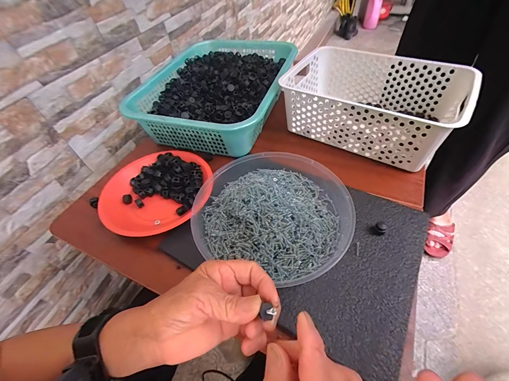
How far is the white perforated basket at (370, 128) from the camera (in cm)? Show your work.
Edge pixels: (278, 83), (474, 111)
Real size ≈ 39.4 cm
Size in the image = √((474 − 278)² + (111 − 83)²) = 198 px
Focal length ≈ 240 px
Distance = focal length × real size / size in the image = 240 × 39.4 / 198 = 47.8 cm
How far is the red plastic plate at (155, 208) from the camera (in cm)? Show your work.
Edge pixels: (100, 220), (210, 166)
Real size ≈ 21.9 cm
Size in the image = √((210 − 100)² + (220 − 166)²) = 123 px
Distance = focal length × real size / size in the image = 240 × 21.9 / 123 = 42.7 cm
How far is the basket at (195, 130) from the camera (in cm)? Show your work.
Edge pixels: (121, 100), (276, 100)
Real size ≈ 37.0 cm
Size in the image = 276 − 121 = 155 px
Distance = focal length × real size / size in the image = 240 × 37.0 / 155 = 57.3 cm
